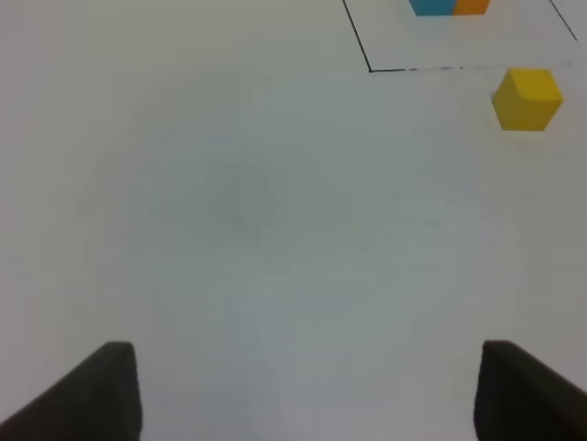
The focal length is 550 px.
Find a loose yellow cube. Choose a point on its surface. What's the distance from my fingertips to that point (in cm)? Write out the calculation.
Where the fingertips would meet: pixel (313, 359), depth ≈ 12.4 cm
Loose yellow cube: pixel (526, 98), depth ≈ 47.7 cm
Forward = object depth − fingertip depth = 47.7 − 12.4 = 35.3 cm
Right of the fingertips ≈ 19.1 cm
Down from the fingertips ≈ -13.6 cm
Straight-line distance = √(forward² + right² + down²) = √(35.3² + 19.1² + (-13.6)²) = 42.4 cm
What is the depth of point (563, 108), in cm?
53.3
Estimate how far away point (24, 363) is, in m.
0.328
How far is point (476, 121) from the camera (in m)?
0.506
